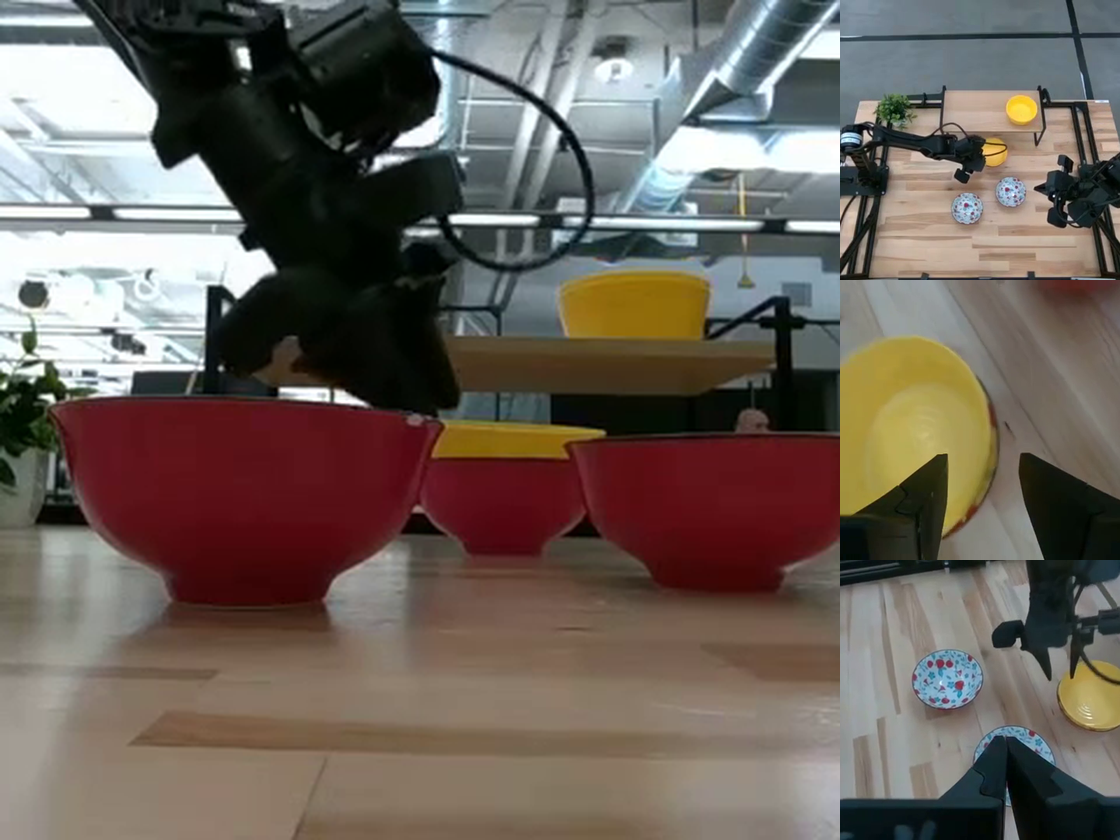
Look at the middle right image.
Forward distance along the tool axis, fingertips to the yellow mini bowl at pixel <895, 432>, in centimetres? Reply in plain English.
The approach-axis offset between the TCP and the yellow mini bowl at pixel <895, 432> is 7.6 cm.

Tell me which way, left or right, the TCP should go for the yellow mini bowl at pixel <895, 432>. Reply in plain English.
To reach the yellow mini bowl at pixel <895, 432>, the hand has to go left.

